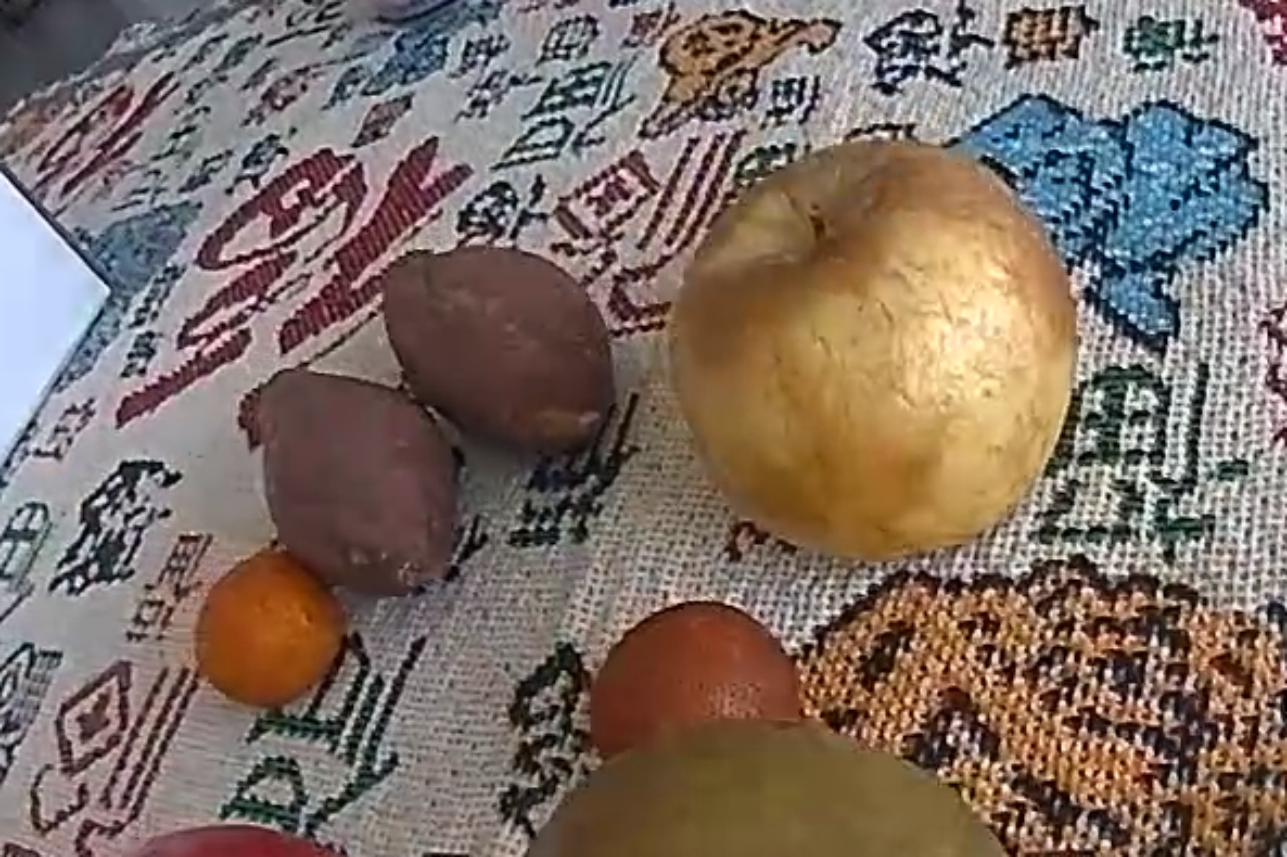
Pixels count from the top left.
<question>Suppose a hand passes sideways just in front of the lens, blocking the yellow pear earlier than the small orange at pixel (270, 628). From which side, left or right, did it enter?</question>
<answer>right</answer>
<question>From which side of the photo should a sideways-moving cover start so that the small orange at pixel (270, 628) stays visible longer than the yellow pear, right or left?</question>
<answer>right</answer>
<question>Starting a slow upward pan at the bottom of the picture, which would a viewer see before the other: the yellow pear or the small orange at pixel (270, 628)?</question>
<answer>the small orange</answer>
